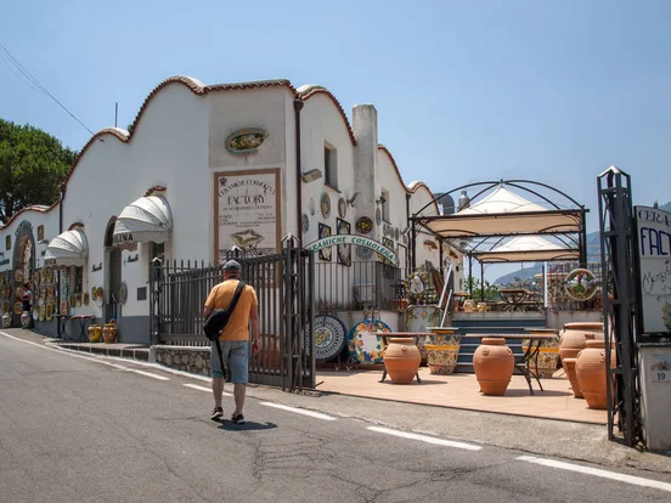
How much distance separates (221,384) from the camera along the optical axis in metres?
7.49

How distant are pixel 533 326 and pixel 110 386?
949 centimetres

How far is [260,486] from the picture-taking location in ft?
16.5

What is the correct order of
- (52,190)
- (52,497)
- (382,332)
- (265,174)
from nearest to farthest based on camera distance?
(52,497)
(382,332)
(265,174)
(52,190)

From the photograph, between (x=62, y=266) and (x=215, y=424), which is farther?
(x=62, y=266)

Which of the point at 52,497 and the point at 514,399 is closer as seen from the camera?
the point at 52,497

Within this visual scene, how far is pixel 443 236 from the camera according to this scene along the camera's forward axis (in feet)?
75.5

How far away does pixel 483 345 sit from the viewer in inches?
395

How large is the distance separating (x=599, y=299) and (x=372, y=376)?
6.18m

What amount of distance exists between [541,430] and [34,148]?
3618cm

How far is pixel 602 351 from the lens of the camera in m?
8.11

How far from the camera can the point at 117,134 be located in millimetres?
19719

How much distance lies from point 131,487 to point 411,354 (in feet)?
23.0

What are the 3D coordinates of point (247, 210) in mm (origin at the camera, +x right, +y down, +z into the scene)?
(-1995, -922, 15908)

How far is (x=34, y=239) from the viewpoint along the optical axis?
79.5 ft

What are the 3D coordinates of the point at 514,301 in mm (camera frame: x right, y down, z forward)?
(5089, 1432, 20082)

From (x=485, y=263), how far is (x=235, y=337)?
86.1ft

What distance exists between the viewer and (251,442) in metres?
6.38

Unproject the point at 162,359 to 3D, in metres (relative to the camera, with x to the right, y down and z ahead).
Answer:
(-3.15, 1.96, 12.77)

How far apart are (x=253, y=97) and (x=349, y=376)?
6.97 meters

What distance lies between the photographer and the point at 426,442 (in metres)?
6.56

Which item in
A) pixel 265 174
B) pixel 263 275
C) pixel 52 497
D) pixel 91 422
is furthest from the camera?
pixel 265 174
